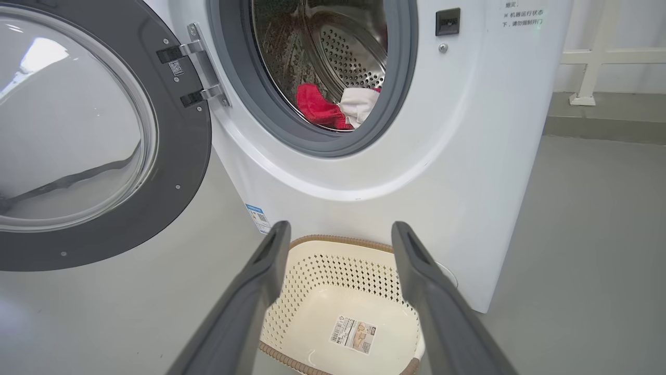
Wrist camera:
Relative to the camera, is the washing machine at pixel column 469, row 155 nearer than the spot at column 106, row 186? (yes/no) yes
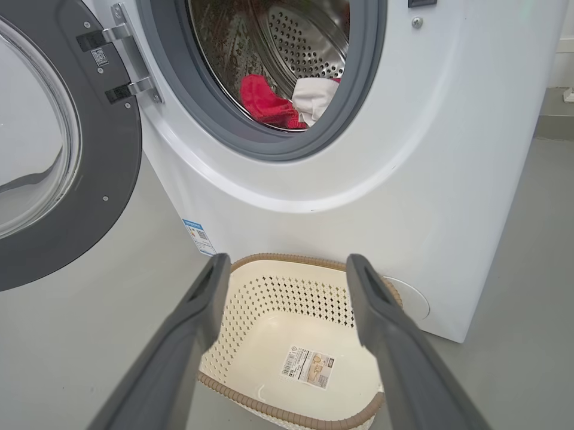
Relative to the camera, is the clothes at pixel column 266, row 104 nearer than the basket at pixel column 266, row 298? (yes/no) yes
